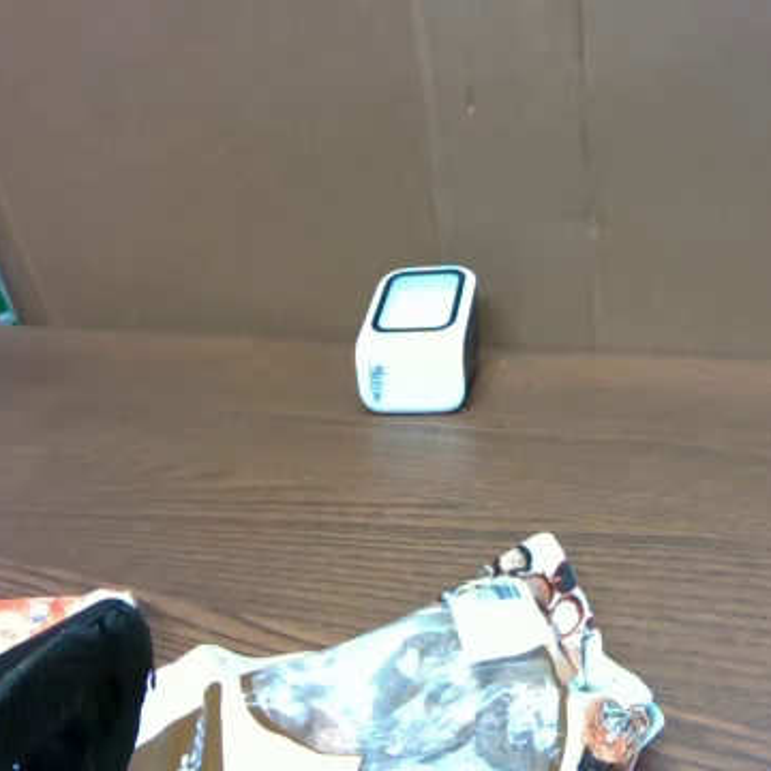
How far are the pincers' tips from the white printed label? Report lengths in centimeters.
22.6 cm.
